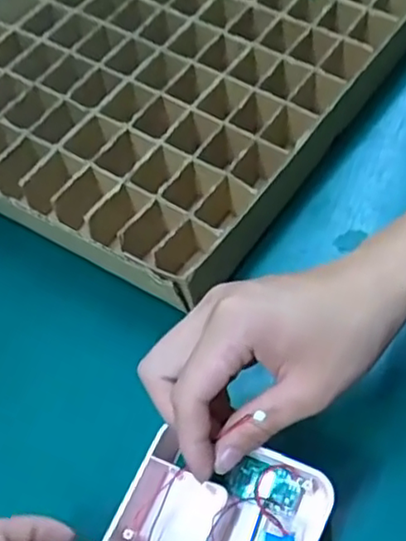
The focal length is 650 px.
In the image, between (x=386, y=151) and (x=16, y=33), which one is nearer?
(x=386, y=151)

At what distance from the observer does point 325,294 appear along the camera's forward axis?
0.298 meters

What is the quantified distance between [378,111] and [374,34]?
6.4cm

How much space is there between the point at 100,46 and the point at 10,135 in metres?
0.114

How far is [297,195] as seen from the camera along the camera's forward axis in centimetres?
47.8

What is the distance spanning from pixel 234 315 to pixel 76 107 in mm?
267

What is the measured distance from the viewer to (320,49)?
20.92 inches

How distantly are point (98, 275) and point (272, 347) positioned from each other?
201 millimetres

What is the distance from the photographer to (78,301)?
1.530ft

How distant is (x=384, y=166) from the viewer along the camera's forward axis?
1.604 ft

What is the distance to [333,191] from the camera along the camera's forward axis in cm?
48.1

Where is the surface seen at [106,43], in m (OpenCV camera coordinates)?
(-0.072, -0.173, 0.558)

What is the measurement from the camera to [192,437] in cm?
30.0

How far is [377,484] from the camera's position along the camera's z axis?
0.366 metres

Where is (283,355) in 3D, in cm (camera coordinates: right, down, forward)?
(3.7, 3.9, 29.1)

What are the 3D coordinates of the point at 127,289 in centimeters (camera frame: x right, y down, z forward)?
(-5.0, 1.5, 45.2)

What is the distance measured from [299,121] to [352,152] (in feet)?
0.171

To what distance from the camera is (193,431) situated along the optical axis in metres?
0.299

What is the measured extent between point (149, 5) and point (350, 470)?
39.8 centimetres
